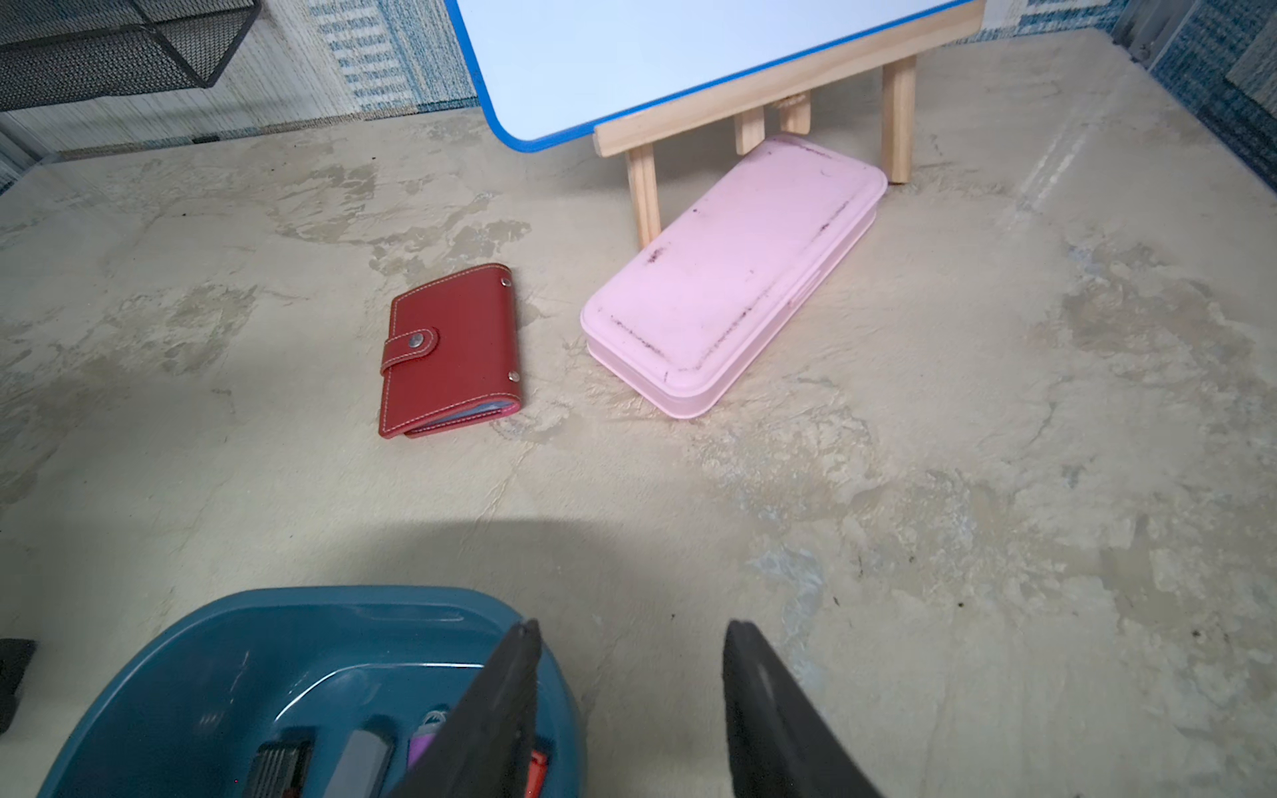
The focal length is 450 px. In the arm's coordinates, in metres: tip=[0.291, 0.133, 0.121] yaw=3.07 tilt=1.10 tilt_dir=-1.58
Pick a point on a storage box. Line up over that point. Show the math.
Storage box: at (685, 317)
Where the gripper would land: (668, 696)
Offset right in the picture ≈ 0.019 m
Offset up in the picture ≈ 0.158 m
Picture right, in the arm's axes = (cos(yaw), sin(yaw)) = (cos(3.07), sin(3.07)) = (-0.997, 0.072)
Picture up, in the arm's axes = (-sin(yaw), cos(yaw)) = (-0.072, -0.997)
Move = offset right × picture right + offset up × picture up = 0.019 × (-0.997, 0.072) + 0.158 × (-0.072, -0.997) = (-0.030, -0.156) m
Target = tip + move = (0.291, 0.133) + (-0.030, -0.156) = (0.261, -0.023) m
Length of the move = √((-0.030)² + (-0.156)²) = 0.159 m
Lined up to begin with (within 0.02 m)? 0.159 ≥ 0.02, so no
